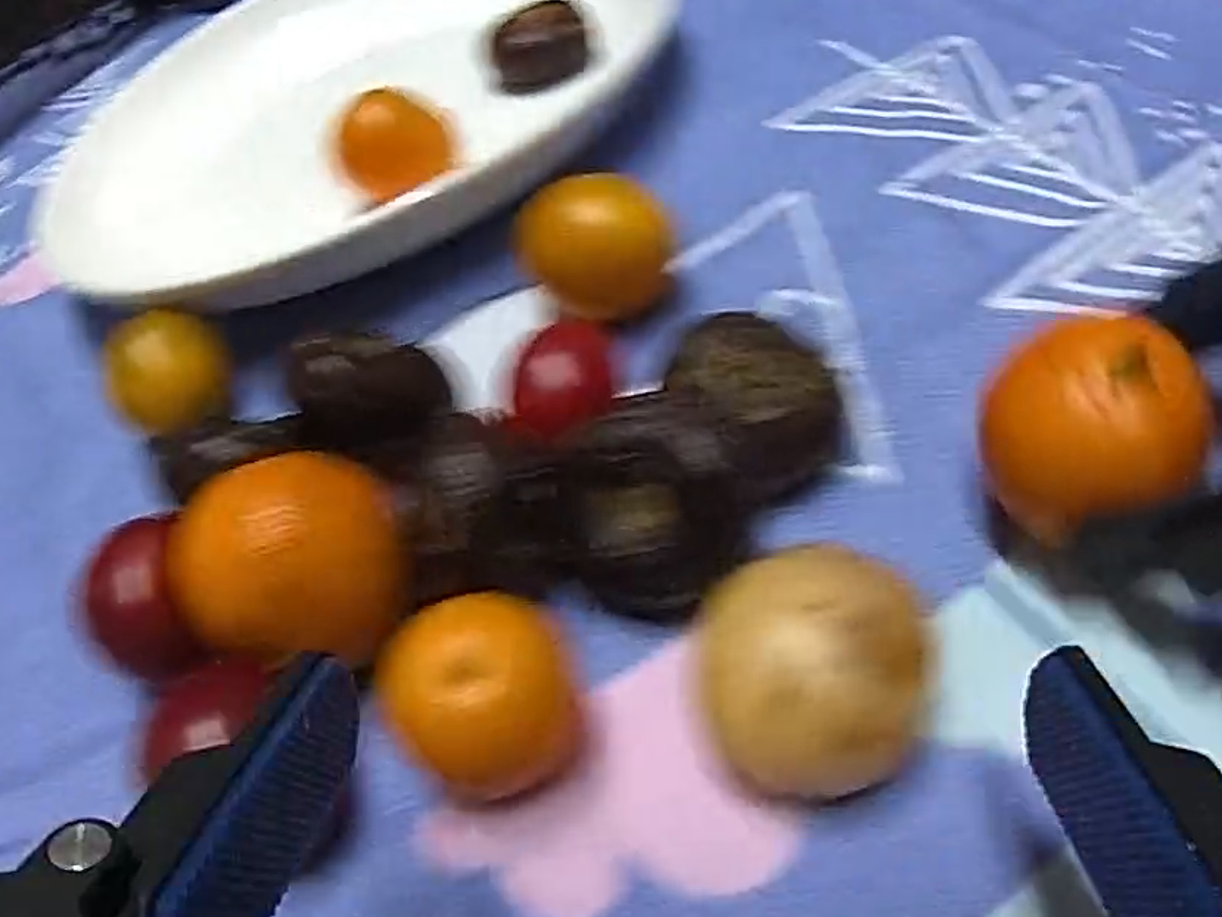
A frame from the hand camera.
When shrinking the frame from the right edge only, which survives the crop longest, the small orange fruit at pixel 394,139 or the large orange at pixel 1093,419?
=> The small orange fruit.
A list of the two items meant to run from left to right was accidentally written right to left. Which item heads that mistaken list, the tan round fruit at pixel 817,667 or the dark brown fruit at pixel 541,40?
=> The tan round fruit.
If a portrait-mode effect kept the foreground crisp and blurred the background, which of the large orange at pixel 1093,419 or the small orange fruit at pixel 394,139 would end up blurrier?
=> The small orange fruit.
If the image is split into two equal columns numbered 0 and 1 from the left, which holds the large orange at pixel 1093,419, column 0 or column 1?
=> Column 1.
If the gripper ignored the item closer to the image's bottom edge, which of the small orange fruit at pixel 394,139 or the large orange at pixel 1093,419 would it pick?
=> The small orange fruit.
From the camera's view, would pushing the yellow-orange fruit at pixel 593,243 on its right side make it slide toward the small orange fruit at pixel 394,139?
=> Yes.
